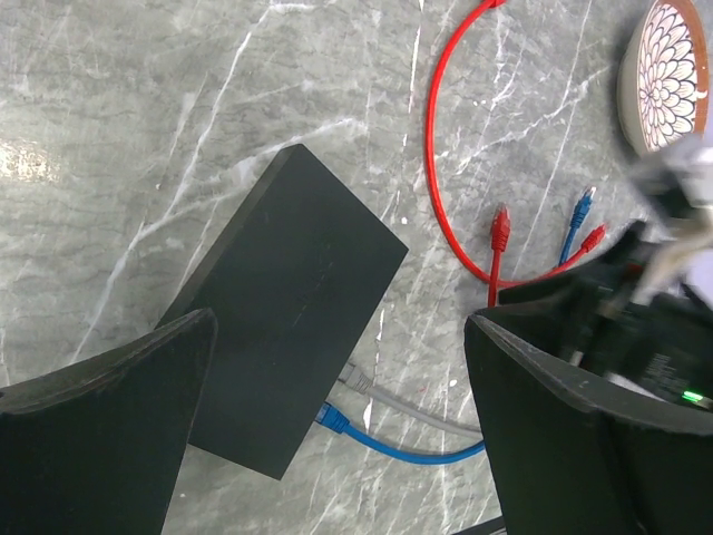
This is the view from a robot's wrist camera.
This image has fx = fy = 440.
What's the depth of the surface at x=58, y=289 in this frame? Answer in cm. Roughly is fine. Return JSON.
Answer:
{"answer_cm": 20}
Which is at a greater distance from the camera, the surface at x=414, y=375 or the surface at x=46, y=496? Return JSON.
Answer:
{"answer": "surface at x=414, y=375"}
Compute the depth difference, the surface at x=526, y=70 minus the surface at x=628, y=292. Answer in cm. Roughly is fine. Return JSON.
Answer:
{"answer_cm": 16}
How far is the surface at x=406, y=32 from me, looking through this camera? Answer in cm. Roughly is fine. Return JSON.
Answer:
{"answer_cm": 30}
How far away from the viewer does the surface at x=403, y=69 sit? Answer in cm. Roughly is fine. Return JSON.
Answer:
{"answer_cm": 30}
